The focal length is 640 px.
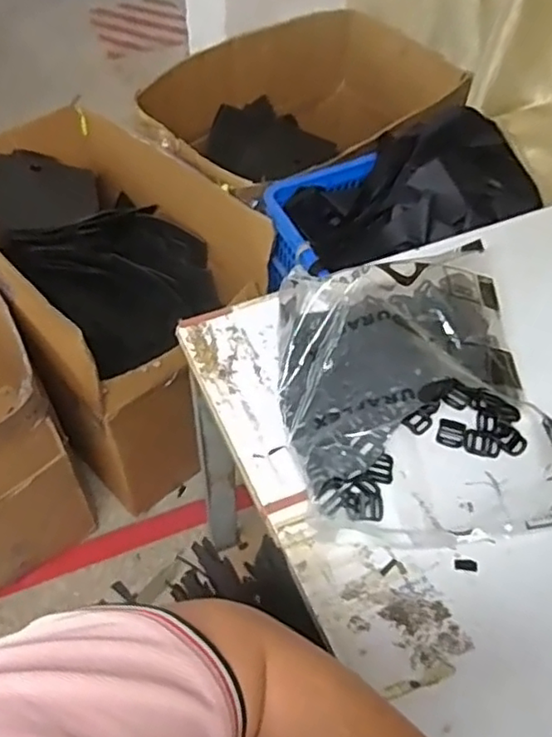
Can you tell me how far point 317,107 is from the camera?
169.7 cm

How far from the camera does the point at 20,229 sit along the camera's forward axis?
1259 mm

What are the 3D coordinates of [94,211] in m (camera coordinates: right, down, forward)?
(-0.383, -0.325, 1.316)

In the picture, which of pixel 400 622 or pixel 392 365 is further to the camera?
pixel 392 365

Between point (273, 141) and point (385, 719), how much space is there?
1571mm

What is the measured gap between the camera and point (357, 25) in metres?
1.571

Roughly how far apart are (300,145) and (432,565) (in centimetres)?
138.0

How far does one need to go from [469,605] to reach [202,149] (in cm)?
132.1

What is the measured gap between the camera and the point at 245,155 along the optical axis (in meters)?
1.661

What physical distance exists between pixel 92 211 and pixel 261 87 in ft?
1.881

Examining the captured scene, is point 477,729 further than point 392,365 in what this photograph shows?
No

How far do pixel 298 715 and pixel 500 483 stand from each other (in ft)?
1.303

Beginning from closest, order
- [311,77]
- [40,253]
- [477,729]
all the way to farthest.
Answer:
[477,729]
[40,253]
[311,77]

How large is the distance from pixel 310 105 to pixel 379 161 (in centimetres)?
58.4

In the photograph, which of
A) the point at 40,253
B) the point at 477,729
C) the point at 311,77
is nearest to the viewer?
the point at 477,729

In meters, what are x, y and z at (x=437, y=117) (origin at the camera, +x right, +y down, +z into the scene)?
(0.293, -0.460, 1.251)

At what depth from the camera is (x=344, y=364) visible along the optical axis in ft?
2.263

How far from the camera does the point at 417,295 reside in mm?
771

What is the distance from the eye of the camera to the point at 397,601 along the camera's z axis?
562 millimetres

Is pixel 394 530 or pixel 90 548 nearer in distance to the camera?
pixel 394 530

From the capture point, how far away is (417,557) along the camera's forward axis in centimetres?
58.6

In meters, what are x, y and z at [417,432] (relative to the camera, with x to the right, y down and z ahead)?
(0.144, 0.068, 0.675)

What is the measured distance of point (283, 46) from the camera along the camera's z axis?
1.573 meters
